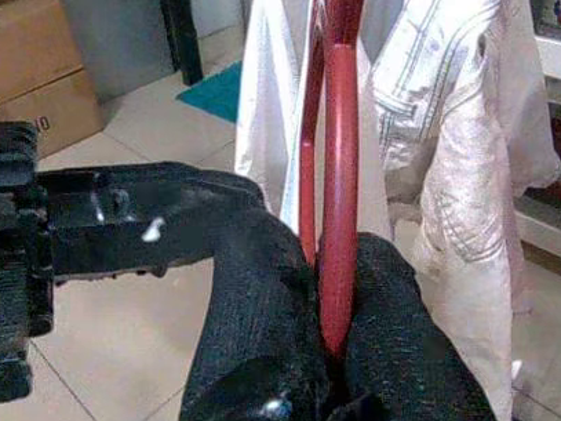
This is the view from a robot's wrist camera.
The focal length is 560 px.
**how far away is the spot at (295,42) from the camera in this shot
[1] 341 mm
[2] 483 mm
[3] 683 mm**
2

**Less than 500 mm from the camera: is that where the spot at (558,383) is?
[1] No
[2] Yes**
1

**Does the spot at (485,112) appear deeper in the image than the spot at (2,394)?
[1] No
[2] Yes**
2

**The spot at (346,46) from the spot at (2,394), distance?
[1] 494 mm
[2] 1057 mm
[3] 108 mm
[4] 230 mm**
3

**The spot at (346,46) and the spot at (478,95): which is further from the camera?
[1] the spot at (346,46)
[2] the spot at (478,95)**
2

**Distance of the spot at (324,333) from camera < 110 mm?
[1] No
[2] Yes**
2

